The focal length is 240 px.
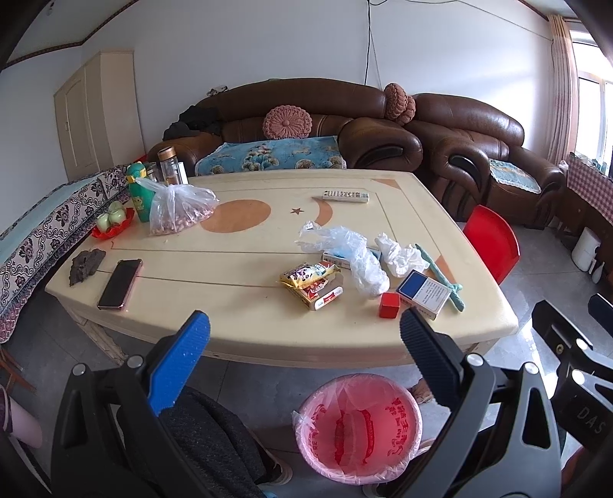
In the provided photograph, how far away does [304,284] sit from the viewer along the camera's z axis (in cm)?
37.6

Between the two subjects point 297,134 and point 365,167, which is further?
point 297,134

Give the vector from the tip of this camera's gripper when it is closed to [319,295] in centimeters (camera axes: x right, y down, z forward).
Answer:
(2.0, 4.4, 24.4)

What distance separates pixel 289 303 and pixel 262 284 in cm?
7.2

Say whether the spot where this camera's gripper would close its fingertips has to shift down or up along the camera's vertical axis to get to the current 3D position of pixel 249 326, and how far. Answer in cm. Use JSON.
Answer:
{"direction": "down", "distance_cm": 9.3}

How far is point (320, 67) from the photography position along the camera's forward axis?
163.0cm

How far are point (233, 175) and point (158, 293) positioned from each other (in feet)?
2.195

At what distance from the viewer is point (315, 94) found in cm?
158.0

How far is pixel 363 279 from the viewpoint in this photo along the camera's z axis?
37.6 cm

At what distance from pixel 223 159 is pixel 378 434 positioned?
1.579m

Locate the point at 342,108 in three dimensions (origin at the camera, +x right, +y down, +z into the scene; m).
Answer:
(0.278, -1.078, 1.605)

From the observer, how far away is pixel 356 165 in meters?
1.305

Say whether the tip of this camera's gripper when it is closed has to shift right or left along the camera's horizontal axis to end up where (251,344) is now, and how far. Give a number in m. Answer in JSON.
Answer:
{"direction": "left", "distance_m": 0.084}

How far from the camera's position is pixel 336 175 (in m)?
0.880

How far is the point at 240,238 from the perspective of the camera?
552mm

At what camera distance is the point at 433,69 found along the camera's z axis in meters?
1.475

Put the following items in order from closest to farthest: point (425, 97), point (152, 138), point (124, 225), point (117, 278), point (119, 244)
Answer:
point (117, 278) < point (119, 244) < point (124, 225) < point (425, 97) < point (152, 138)

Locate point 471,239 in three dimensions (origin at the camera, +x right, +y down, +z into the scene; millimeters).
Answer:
(563, -22, 663)

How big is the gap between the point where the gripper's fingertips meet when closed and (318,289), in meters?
0.258

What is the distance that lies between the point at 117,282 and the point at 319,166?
113.8 centimetres

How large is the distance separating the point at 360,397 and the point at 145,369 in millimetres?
572

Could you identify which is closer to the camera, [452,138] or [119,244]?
[119,244]

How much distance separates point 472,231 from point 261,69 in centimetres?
208.3

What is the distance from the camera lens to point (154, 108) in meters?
1.889

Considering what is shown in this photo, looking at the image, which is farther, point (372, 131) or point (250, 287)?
point (372, 131)

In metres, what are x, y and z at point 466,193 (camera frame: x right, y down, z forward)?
(1.087, -0.363, 1.311)

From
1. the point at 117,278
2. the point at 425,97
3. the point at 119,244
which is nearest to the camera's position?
the point at 117,278
